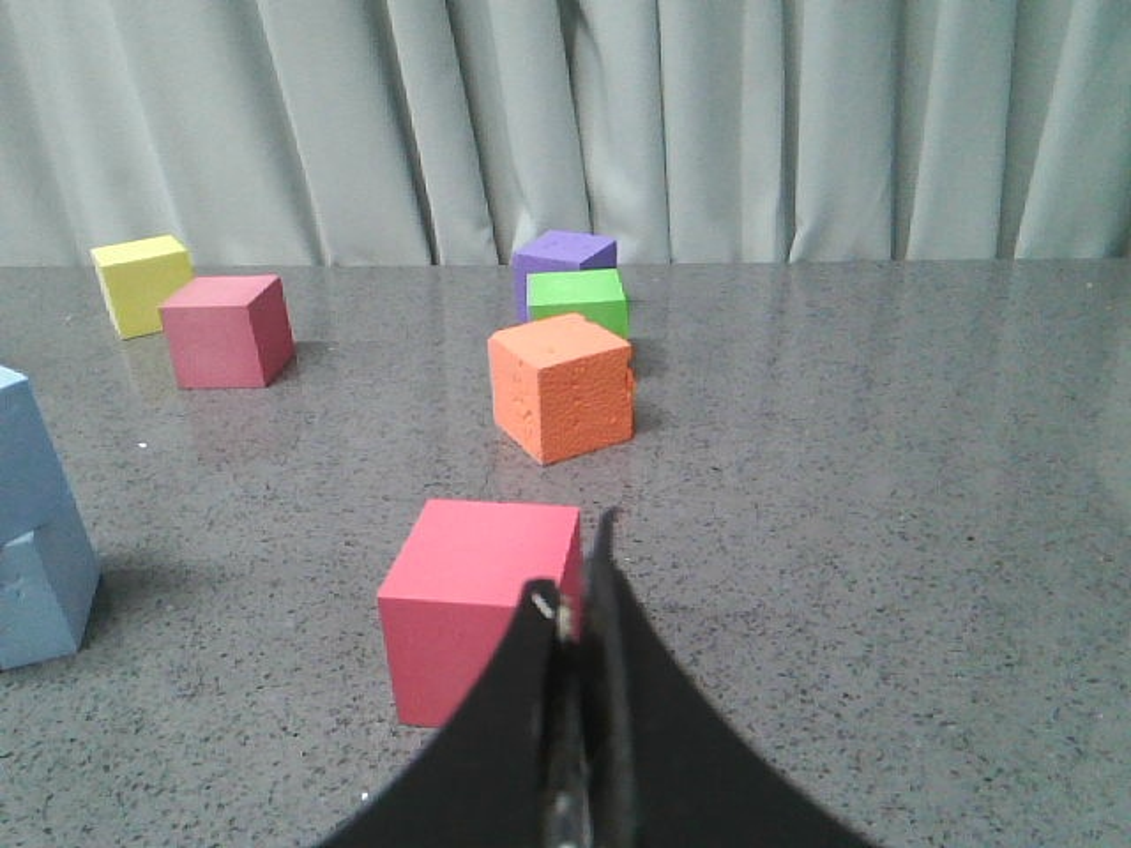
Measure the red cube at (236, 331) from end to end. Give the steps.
True size ≈ 8.1 cm
Endpoints: (166, 339), (289, 325)
Size in the image = √((289 − 166)² + (339 − 325)²) = 124 px
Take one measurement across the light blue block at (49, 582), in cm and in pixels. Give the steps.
True size ≈ 5.6 cm
Endpoints: (49, 522), (49, 658)
Size in the image = 658 − 522 = 136 px
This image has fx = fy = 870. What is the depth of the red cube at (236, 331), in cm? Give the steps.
Distance = focal length × true size ÷ size in the image = 870 × 8.1 ÷ 124 = 56.8 cm
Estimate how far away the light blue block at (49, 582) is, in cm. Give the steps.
Distance = focal length × true size ÷ size in the image = 870 × 5.6 ÷ 136 = 35.8 cm
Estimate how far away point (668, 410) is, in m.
0.54
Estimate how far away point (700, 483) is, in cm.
46.0
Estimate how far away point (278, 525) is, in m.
0.44
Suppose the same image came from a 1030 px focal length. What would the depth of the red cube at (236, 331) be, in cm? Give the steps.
Distance = focal length × true size ÷ size in the image = 1030 × 8.1 ÷ 124 = 67.3 cm
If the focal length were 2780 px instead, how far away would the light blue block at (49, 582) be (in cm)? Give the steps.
Distance = focal length × true size ÷ size in the image = 2780 × 5.6 ÷ 136 = 114.5 cm
